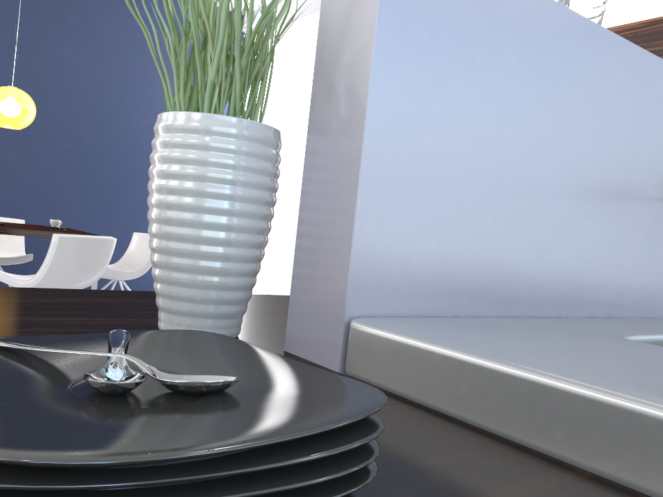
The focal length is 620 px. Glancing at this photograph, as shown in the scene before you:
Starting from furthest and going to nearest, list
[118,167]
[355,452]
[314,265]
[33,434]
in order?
[118,167] → [314,265] → [355,452] → [33,434]

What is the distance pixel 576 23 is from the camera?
78 centimetres

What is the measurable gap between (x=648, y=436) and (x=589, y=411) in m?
0.04

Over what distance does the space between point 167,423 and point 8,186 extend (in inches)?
262

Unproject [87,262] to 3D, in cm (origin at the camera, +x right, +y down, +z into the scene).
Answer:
(-157, 9, 397)

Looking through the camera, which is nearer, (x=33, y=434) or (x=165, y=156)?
(x=33, y=434)

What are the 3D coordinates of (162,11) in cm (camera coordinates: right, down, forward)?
(-189, -265, 688)

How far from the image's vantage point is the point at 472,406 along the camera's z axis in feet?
1.53

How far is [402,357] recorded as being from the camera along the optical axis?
530mm

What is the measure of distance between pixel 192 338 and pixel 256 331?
1.09ft

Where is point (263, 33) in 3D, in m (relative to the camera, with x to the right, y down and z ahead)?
(-0.08, -0.26, 0.75)

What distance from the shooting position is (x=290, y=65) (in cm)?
716

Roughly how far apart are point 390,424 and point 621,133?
0.63 m

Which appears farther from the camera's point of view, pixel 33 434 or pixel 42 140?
pixel 42 140

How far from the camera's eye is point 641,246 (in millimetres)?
930

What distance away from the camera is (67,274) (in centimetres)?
391

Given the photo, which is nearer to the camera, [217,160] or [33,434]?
[33,434]

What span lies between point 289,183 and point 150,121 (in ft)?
5.56

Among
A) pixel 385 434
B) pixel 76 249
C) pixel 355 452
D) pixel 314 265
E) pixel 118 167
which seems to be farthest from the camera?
pixel 118 167

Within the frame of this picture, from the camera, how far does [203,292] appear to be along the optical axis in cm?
67

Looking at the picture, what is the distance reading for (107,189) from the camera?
6684 mm

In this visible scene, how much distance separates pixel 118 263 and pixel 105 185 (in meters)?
1.46

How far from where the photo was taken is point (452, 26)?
2.14ft
